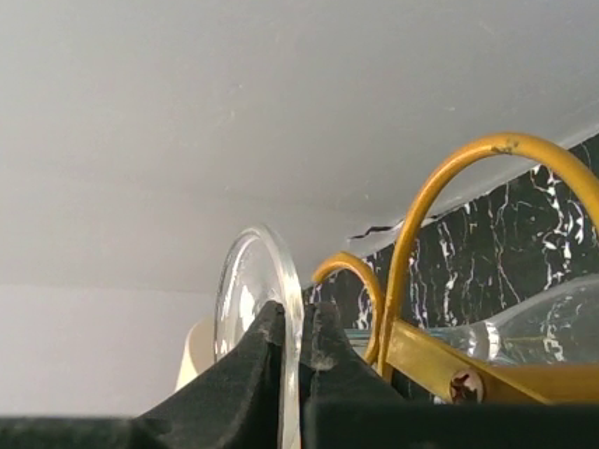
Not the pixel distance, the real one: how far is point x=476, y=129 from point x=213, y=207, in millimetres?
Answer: 307 millimeters
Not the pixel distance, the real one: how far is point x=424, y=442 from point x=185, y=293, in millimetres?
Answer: 1016 millimeters
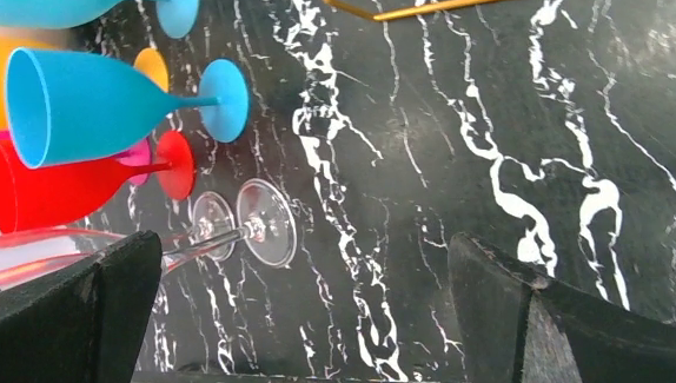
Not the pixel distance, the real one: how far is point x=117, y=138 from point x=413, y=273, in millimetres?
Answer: 232 millimeters
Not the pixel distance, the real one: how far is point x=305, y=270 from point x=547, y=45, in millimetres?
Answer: 250 millimeters
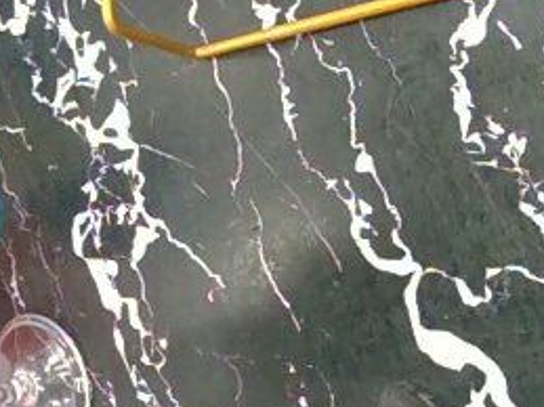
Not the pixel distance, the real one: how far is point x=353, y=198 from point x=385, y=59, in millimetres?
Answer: 49 millimeters
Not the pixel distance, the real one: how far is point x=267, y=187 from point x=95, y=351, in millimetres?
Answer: 124 millimeters
